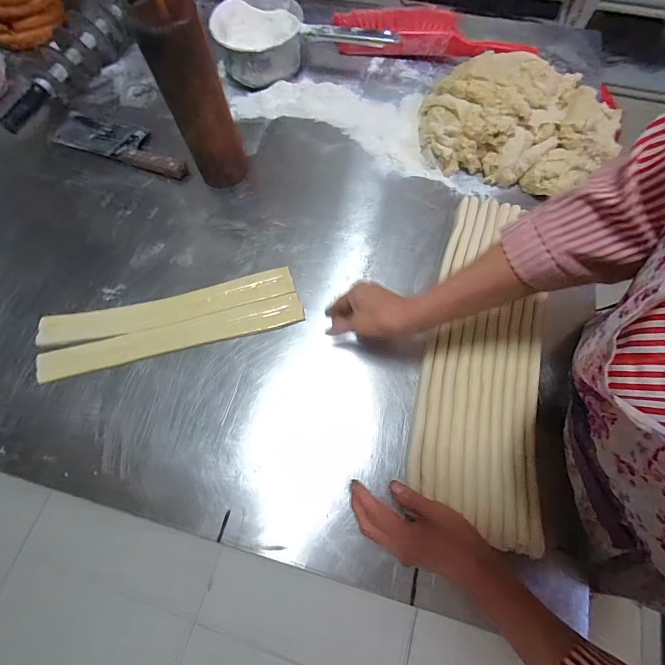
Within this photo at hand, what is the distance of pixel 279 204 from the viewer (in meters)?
0.61

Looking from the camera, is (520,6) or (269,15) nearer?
(269,15)

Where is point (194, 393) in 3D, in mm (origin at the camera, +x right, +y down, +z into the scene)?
(-190, 84, 508)

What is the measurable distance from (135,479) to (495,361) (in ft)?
1.59

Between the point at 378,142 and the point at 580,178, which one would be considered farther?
the point at 378,142

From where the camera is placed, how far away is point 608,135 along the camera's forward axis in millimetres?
610

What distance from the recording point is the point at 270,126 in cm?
68.4

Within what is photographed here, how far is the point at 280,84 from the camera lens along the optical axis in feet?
2.30

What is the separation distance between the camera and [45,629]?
153.1cm

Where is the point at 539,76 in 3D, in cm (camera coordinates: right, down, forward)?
(32.7, -40.4, 58.3)

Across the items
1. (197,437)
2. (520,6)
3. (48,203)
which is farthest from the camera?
(520,6)

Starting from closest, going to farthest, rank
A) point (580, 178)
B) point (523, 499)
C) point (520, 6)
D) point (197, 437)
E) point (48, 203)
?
point (523, 499) → point (197, 437) → point (580, 178) → point (48, 203) → point (520, 6)

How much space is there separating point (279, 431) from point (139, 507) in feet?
0.62

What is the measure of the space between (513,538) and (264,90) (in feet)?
2.68

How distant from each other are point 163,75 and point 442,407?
0.56m

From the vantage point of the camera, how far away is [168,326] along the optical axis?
53.6 cm

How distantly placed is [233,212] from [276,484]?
43.1 centimetres

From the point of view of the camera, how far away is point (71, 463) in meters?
0.48

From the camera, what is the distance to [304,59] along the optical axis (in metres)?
0.74

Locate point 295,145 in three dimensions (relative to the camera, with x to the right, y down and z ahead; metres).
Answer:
(-0.066, -0.338, 0.666)

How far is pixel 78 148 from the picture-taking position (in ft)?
2.24

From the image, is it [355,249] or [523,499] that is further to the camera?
[355,249]

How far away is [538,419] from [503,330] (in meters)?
0.12
